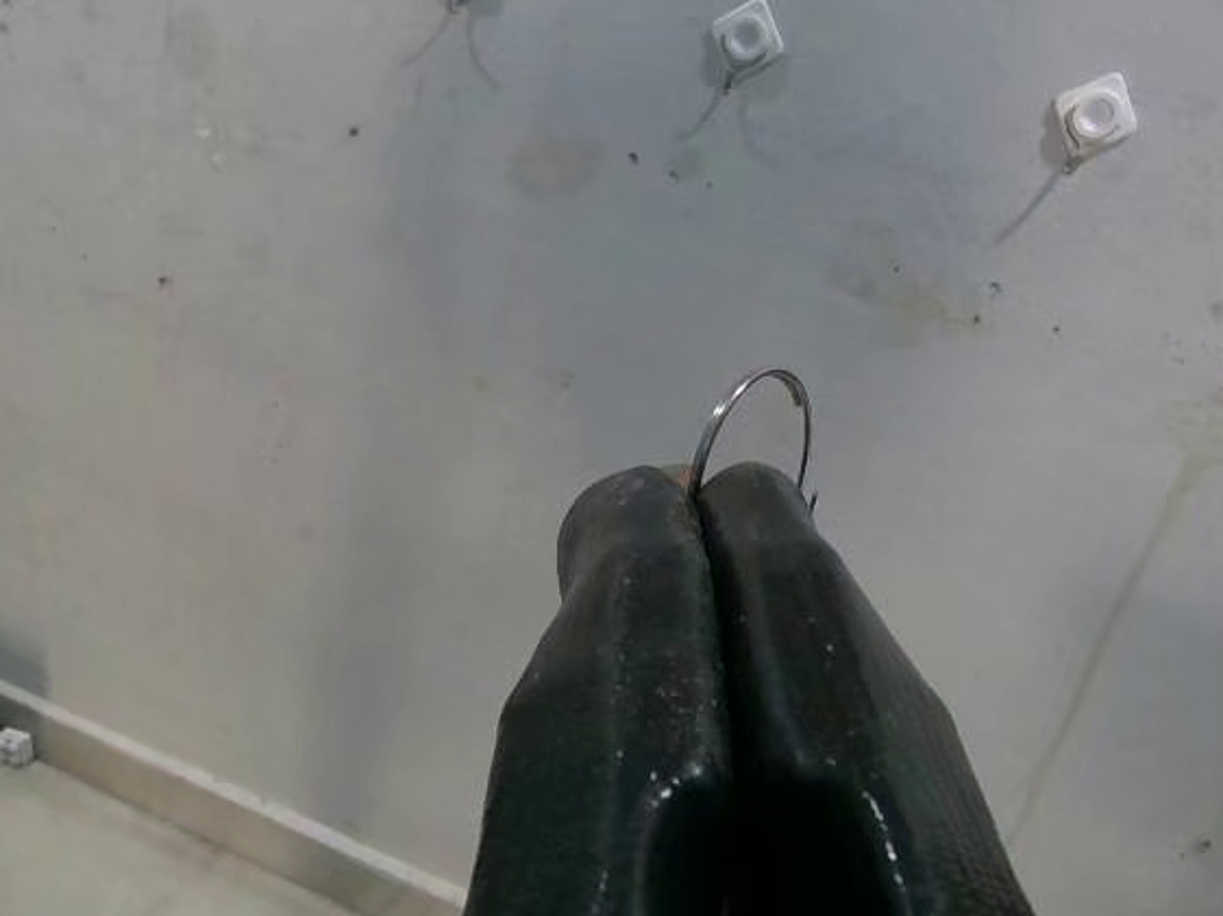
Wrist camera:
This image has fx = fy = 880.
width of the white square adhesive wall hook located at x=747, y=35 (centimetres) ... 4.3
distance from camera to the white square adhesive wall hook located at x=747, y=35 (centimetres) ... 64.2
